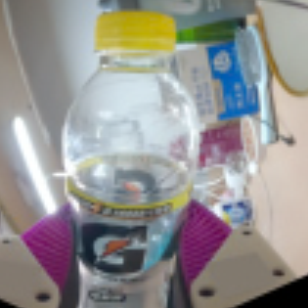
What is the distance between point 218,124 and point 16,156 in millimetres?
415

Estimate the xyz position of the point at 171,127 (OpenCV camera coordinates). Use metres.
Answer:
(0.007, -0.010, 0.098)

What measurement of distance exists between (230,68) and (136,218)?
36.5 cm

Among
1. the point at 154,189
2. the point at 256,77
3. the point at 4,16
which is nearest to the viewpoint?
the point at 154,189

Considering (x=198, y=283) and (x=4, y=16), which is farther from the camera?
(x=4, y=16)

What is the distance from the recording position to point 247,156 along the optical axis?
508mm

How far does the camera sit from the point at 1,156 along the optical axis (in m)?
0.399

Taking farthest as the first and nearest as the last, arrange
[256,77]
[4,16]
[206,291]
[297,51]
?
1. [4,16]
2. [256,77]
3. [297,51]
4. [206,291]

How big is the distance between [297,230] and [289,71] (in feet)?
0.813

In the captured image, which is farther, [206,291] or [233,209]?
[233,209]

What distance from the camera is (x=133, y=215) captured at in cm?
10.1

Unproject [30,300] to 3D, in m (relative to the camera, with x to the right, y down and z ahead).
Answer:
(-0.035, 0.049, 0.063)

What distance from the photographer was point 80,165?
3.92 inches

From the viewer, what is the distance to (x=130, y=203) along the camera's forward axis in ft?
0.326

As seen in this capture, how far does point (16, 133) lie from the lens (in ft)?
1.489

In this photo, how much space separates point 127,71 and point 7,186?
41.2cm

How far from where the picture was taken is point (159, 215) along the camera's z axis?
0.104 metres

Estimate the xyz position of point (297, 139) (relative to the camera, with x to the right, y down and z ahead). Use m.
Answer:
(0.182, -0.009, 0.288)

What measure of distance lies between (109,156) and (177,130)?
0.091ft

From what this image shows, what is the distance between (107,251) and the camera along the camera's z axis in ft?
0.360

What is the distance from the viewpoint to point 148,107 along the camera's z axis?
0.313 ft

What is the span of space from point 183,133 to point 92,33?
59.2 cm

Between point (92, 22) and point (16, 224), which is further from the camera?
point (92, 22)
